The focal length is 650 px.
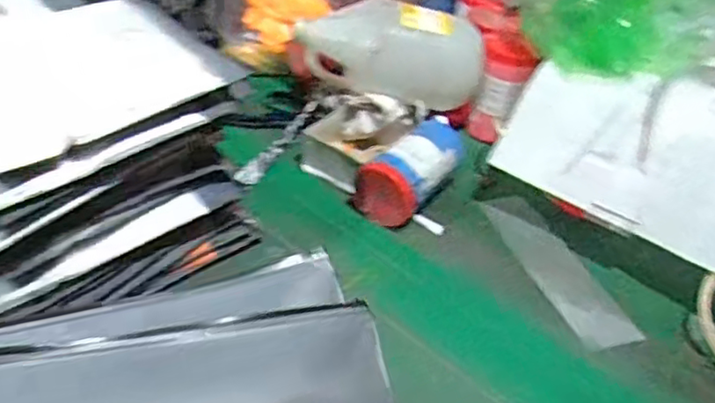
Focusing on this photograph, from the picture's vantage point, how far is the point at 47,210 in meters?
0.650

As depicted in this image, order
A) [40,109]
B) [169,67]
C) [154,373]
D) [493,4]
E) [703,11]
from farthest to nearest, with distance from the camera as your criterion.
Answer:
[493,4] > [703,11] > [169,67] > [40,109] > [154,373]

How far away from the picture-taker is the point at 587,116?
2.915 ft

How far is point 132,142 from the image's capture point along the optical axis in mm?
693

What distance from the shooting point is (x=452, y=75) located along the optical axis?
103.1cm

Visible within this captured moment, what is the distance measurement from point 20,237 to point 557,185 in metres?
0.690

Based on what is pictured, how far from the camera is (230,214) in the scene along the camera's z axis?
33.71 inches

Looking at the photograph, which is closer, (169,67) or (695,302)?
(169,67)

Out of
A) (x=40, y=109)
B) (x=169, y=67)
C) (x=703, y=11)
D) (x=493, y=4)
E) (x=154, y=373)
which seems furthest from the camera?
(x=493, y=4)

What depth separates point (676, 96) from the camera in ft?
2.775

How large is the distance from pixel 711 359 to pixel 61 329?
765 millimetres

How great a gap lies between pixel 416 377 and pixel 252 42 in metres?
0.701

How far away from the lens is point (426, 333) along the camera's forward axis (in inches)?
31.82

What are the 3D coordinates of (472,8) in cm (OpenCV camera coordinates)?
(20.4, -34.3, 116.5)

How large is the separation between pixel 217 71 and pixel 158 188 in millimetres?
153

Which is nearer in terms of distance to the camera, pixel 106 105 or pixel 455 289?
pixel 106 105

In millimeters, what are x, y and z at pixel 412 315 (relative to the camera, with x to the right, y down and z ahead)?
(70, 144, 821)

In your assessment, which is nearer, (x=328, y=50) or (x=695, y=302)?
(x=695, y=302)

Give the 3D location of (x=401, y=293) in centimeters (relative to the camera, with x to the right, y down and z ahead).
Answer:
(5.7, 11.9, 84.2)

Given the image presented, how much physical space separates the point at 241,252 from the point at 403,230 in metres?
0.230

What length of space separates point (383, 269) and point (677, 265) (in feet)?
1.224

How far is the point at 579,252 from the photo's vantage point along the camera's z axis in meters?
0.925

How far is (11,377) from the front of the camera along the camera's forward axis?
1.016ft
